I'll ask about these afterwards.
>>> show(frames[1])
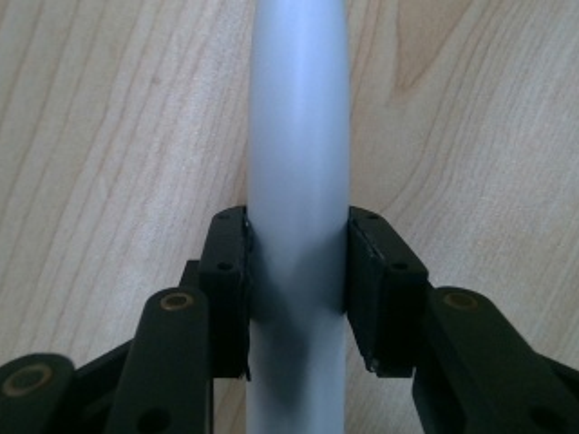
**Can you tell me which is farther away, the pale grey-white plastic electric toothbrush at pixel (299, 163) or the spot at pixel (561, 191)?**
the spot at pixel (561, 191)

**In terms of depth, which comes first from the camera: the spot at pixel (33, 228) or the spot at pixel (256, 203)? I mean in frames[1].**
the spot at pixel (256, 203)

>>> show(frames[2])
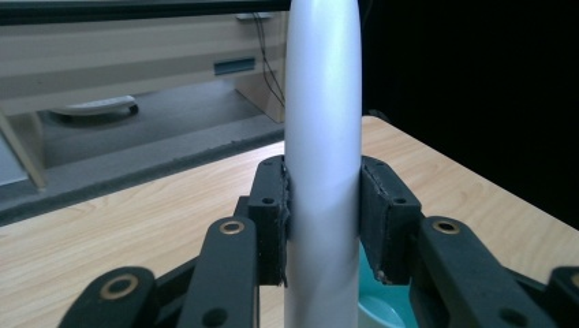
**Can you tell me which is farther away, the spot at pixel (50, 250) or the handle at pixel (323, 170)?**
the spot at pixel (50, 250)

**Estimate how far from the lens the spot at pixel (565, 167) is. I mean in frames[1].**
11.9 cm

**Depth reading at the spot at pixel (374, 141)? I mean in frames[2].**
51.7 cm

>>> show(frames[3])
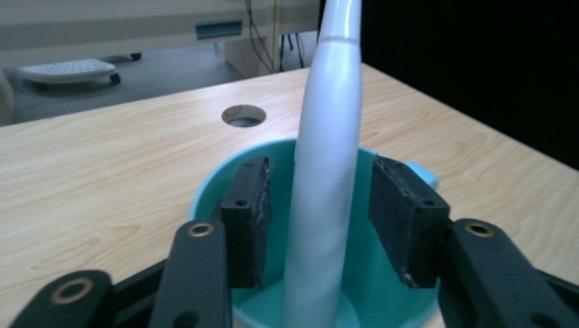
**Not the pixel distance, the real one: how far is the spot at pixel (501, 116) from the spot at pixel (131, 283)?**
81.9 cm

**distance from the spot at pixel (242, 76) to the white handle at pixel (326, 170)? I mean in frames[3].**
189.8 cm

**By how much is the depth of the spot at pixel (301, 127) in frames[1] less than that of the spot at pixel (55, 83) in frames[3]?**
154.6 cm

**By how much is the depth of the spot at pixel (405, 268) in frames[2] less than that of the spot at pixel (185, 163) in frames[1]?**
3.0 cm

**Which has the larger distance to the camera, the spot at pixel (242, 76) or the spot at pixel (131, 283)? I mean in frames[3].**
the spot at pixel (242, 76)

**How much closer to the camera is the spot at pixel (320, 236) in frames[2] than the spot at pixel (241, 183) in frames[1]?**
2.1 cm

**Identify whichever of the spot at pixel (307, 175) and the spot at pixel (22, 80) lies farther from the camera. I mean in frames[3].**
the spot at pixel (22, 80)

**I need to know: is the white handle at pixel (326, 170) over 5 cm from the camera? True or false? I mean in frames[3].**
true

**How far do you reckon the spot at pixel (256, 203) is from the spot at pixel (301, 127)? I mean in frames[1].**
1.9 cm

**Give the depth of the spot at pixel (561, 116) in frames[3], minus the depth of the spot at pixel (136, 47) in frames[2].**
-59.0 cm

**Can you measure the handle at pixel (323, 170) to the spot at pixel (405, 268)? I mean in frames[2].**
3.5 cm

